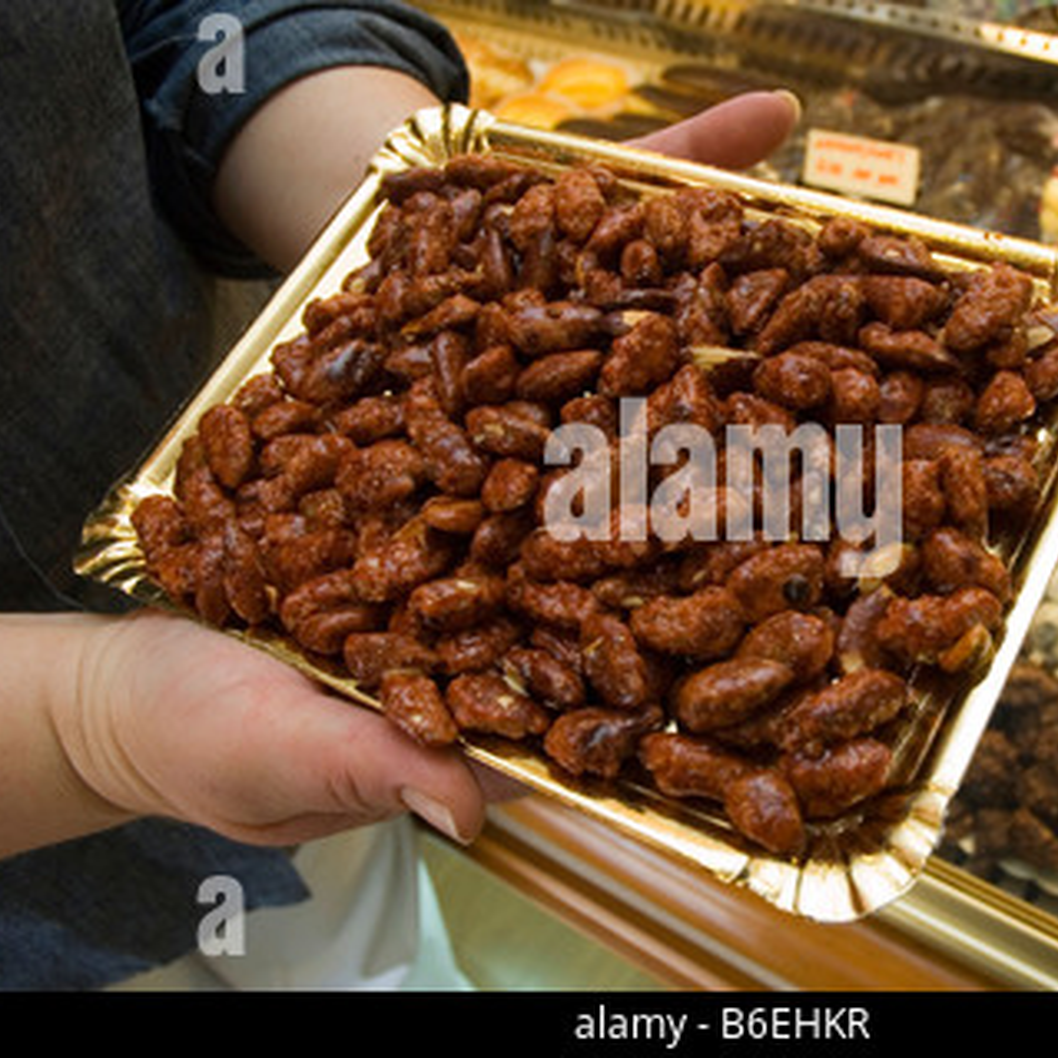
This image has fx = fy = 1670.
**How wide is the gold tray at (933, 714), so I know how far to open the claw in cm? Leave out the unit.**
27.9

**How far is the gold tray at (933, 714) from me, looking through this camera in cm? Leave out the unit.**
55.3

